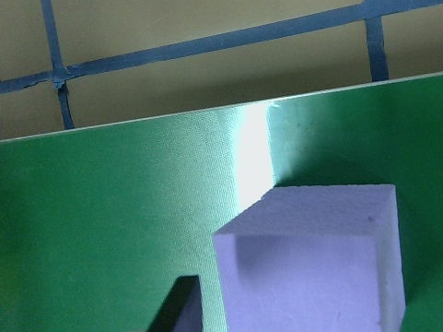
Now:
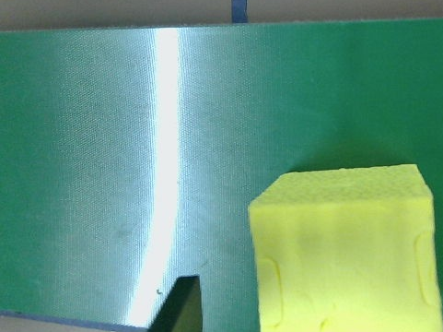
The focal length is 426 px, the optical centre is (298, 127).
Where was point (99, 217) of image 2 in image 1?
hidden
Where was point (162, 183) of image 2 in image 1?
hidden
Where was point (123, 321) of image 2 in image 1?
out of view
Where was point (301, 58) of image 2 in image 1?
out of view
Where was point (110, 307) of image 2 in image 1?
out of view
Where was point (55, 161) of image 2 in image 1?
hidden
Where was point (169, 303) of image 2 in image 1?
on the gripper
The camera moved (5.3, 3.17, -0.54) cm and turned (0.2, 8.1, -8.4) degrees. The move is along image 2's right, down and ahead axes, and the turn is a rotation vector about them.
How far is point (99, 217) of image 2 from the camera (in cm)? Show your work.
In image 1: hidden, so can't triangulate
Depth ≈ 21.6 cm
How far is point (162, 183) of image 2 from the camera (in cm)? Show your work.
In image 1: hidden, so can't triangulate
Depth ≈ 20.8 cm
